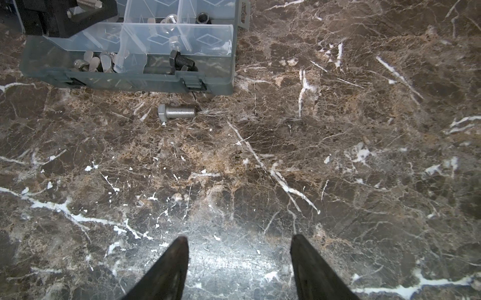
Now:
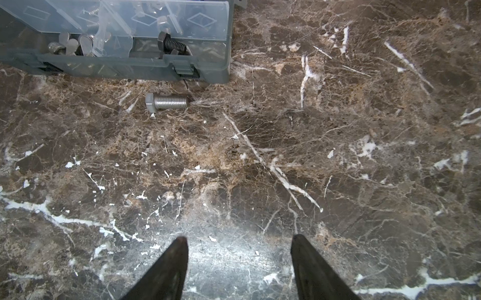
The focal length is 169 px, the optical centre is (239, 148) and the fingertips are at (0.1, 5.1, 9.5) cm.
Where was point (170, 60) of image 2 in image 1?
[181, 75]
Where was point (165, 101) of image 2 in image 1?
[175, 111]
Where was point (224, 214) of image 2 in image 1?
[228, 214]
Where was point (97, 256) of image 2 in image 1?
[111, 253]
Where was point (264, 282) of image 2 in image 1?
[265, 280]
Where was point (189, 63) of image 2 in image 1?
[197, 78]
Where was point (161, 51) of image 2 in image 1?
[172, 67]
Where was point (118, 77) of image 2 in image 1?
[133, 89]
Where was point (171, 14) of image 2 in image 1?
[182, 35]
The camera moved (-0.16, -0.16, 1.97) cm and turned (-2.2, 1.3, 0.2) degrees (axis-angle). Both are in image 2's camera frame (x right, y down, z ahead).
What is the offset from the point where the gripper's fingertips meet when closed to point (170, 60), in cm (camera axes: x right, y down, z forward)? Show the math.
Match in image 1: (181, 75)
Lens distortion: small
With the camera's turn undone = (181, 75) rotated by (2.2, -1.3, -0.2) degrees = (175, 67)
Disparity in y = 67 - 60 = 7 px, too small to triangulate
Estimated depth ≈ 18.9 cm
Right of the camera ≈ -7.7 cm
Down from the camera ≈ -9.3 cm
From the fingertips = (right, down, depth) - fingertips = (-7.7, -9.3, 18.9) - (0.1, 5.1, 9.5) = (-7.8, -14.4, 9.4) cm
Between the fingers? no
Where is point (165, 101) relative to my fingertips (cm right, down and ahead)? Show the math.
Match in image 1: (175, 111)
Lens distortion: small
With the camera's turn undone = (175, 111) rotated by (2.2, -1.3, -0.2) degrees = (170, 104)
Disparity in x = 170 - 165 = 5 px, too small to triangulate
Estimated depth ≈ 21.8 cm
Right of the camera ≈ -9.6 cm
Down from the camera ≈ -5.7 cm
From the fingertips = (right, down, depth) - fingertips = (-9.6, -5.7, 21.8) - (0.1, 5.1, 9.5) = (-9.7, -10.8, 12.3) cm
Between the fingers? no
